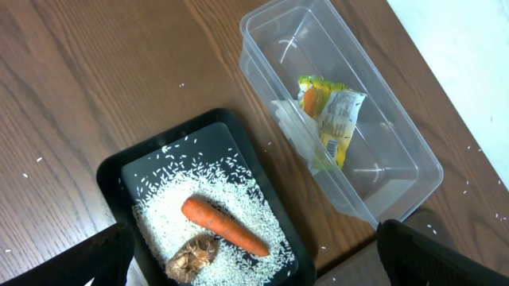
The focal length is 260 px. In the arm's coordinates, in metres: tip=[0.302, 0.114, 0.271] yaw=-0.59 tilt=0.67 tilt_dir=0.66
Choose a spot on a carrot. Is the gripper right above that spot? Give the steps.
Carrot: pixel (199, 211)
Going straight down, the gripper lands at: (206, 199)
Offset right in the image: about -0.011 m
Offset up in the image: about -0.013 m
Image right, in the arm's axes = (cos(yaw), sin(yaw)) = (cos(-0.59), sin(-0.59)) = (0.831, -0.556)
Image up, in the arm's axes = (-sin(yaw), cos(yaw)) = (0.556, 0.831)
Move = offset right * image right + offset up * image up = -0.011 * (0.831, -0.556) + (-0.013) * (0.556, 0.831) = (-0.016, -0.005) m
Target = tip + move = (0.302, 0.114) + (-0.016, -0.005) = (0.286, 0.109) m
Distance to move = sqrt((-0.016)^2 + (-0.005)^2) = 0.017 m
Lined up (within 0.02 m)? 0.017 < 0.02, so yes
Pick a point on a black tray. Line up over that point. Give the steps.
Black tray: pixel (119, 197)
Going straight down, the gripper lands at: (206, 199)
Offset right in the image: about -0.113 m
Offset up in the image: about 0.003 m
Image right, in the arm's axes = (cos(yaw), sin(yaw)) = (cos(-0.59), sin(-0.59)) = (0.831, -0.556)
Image up, in the arm's axes = (-sin(yaw), cos(yaw)) = (0.556, 0.831)
Move = offset right * image right + offset up * image up = -0.113 * (0.831, -0.556) + 0.003 * (0.556, 0.831) = (-0.092, 0.065) m
Target = tip + move = (0.302, 0.114) + (-0.092, 0.065) = (0.210, 0.179) m
Distance to move = sqrt((-0.092)^2 + 0.065^2) = 0.113 m
Lined up to begin with (within 0.02 m)? 0.113 >= 0.02, so no
